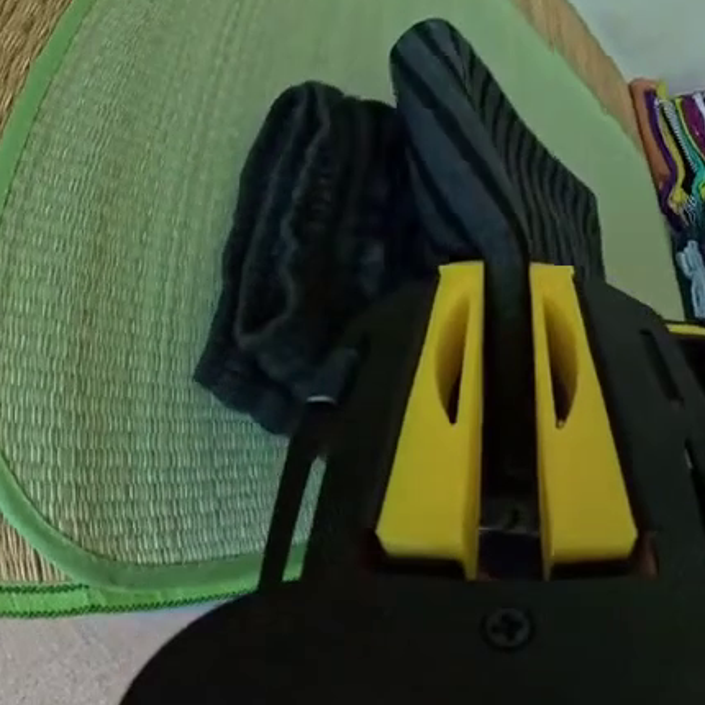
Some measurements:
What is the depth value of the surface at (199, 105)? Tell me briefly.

The camera sees the surface at (199, 105) at a depth of 10.3 in.

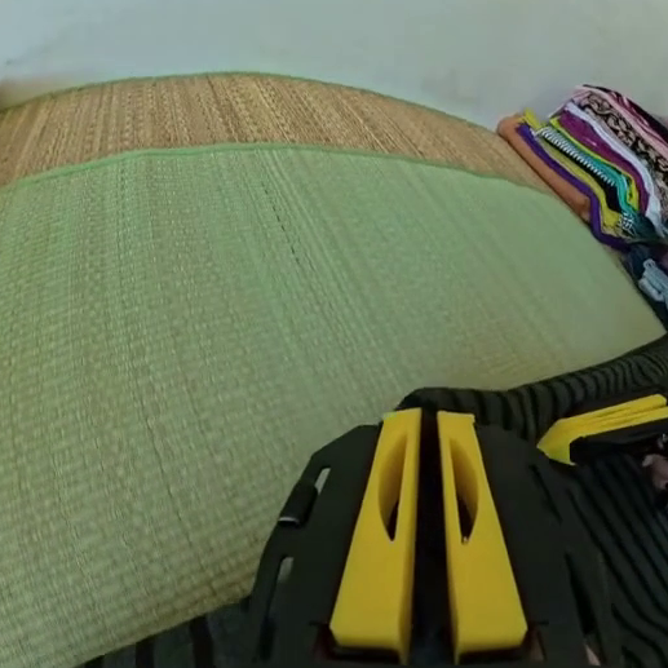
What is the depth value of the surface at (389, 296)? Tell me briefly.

The camera sees the surface at (389, 296) at a depth of 14.0 in.

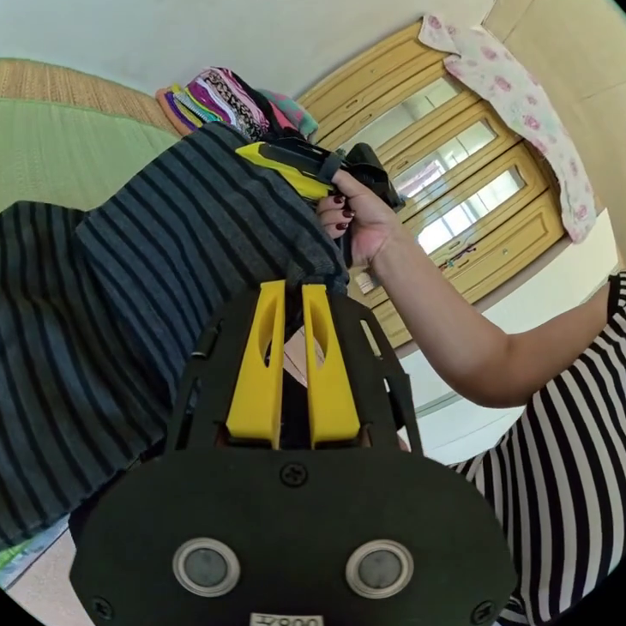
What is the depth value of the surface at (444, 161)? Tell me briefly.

The camera sees the surface at (444, 161) at a depth of 51.7 in.

